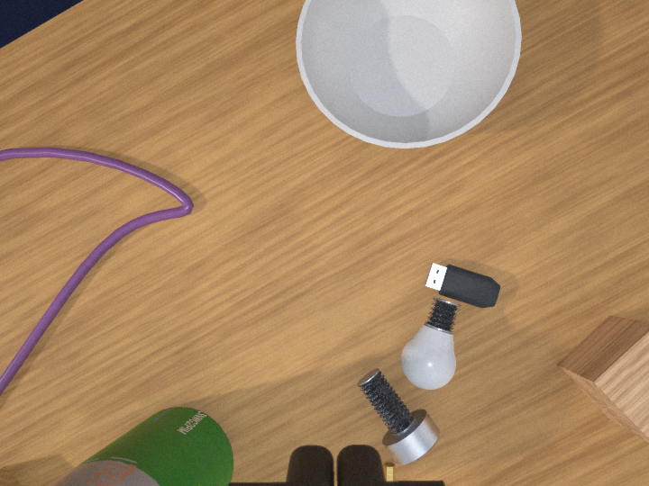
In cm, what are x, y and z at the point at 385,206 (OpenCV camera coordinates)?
(3.7, -2.2, 27.3)

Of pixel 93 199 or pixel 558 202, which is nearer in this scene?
pixel 558 202

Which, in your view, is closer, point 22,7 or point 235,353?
point 235,353

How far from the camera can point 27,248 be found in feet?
0.956

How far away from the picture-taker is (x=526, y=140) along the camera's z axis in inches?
10.59

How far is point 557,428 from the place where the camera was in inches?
10.10

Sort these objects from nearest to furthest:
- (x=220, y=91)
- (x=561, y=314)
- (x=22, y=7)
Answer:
1. (x=561, y=314)
2. (x=220, y=91)
3. (x=22, y=7)

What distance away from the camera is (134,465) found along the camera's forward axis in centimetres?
19.3

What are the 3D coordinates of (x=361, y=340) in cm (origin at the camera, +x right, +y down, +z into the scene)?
(2.3, 5.9, 26.9)

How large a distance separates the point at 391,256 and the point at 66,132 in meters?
0.228

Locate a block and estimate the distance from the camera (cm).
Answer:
(615, 372), 21.7 cm

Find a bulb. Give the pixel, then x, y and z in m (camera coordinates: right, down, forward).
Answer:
[432, 348], at (0.058, 0.057, 0.239)

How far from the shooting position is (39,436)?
0.926ft

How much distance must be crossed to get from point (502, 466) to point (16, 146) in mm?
366

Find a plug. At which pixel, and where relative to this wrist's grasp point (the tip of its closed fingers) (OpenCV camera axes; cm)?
[463, 285], offset (7.7, -3.8, 12.8)

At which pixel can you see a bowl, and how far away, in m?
(407, 65), 0.274 m

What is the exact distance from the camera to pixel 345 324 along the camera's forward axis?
0.271m

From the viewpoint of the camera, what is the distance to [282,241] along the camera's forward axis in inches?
10.92

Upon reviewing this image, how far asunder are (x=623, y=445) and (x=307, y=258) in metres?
0.210

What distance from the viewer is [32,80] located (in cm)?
29.9

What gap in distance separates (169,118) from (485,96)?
7.66 inches

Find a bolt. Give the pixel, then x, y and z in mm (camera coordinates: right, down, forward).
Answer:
(403, 424), at (43, 99, 243)
